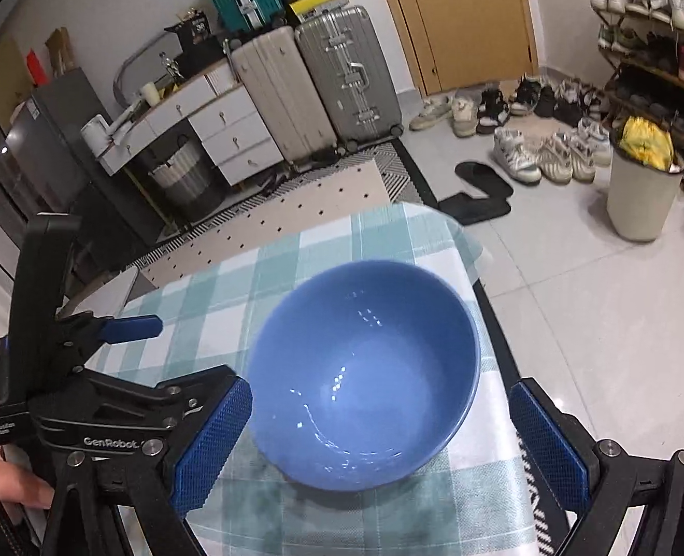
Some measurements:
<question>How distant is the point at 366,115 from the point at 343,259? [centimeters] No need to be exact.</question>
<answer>129 centimeters</answer>
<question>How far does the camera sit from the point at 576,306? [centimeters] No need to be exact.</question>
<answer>64 centimeters</answer>
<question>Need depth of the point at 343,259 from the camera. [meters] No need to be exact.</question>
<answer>0.39 meters</answer>
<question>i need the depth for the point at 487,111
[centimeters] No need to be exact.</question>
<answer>127 centimeters</answer>
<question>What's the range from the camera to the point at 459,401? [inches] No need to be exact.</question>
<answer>7 inches</answer>
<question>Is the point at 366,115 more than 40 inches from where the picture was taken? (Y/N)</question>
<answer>Y</answer>
